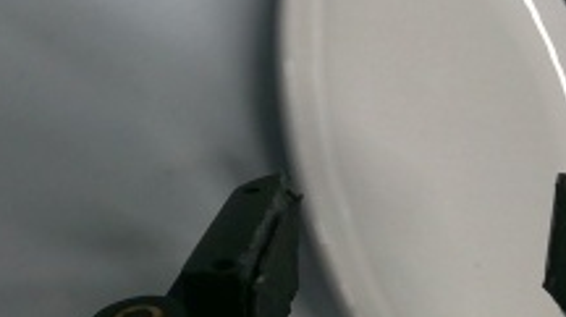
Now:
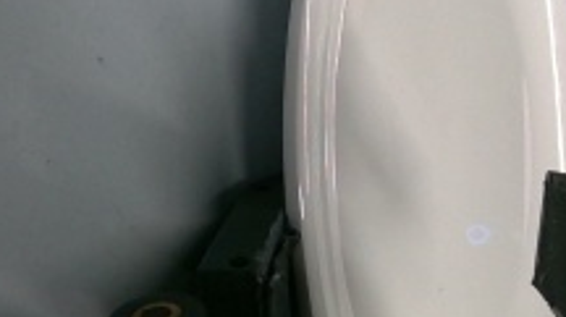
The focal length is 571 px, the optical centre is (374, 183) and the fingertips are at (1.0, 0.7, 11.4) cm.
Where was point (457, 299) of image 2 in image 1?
[502, 266]
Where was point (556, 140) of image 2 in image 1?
out of view
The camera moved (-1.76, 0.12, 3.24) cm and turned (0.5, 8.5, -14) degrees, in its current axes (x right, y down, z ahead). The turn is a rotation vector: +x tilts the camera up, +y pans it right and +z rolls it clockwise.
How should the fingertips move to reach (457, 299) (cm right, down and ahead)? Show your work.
Same point in image 1: (502, 266)
Lens distortion: small
With the camera's turn undone = (502, 266) rotated by (-0.5, -8.5, 14) degrees = (392, 287)
Shift in x = 392 - 457 = -65 px
Pixels from centre = 392 - 374 = 18 px
Depth = (focal length × move right - pixels from centre × move ahead) / shift = (571 × (-1.76) - 18 × 3.24) / (-65) = (-1004.96 - 58.32) / (-65) = -1063.28 / (-65) = 16.4 cm
Right of the camera = (x - centre x) × depth / focal length = (457 - 374) × 16.4 / 571 = 2.4 cm
Down from the camera = (y - centre y) × depth / focal length = (299 - 183) × 16.4 / 571 = 3.3 cm
From the fingertips = (right, down, depth) - fingertips = (2.4, 3.3, 16.4) - (1.0, 0.7, 11.4) = (1.4, 2.6, 5.0) cm
Between the fingers? no
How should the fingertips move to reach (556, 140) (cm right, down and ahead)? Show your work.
Same point in image 1: out of view, so can't triangulate
Depth by eye ≈ 22.8 cm
Right of the camera = (x - centre x) × depth / focal length = (556 - 374) × 22.8 / 571 = 7.3 cm
Down from the camera = (y - centre y) × depth / focal length = (140 - 183) × 22.8 / 571 = -1.7 cm
From the fingertips = (right, down, depth) - fingertips = (7.3, -1.7, 22.8) - (1.0, 0.7, 11.4) = (6.3, -2.4, 11.4) cm
Between the fingers? no
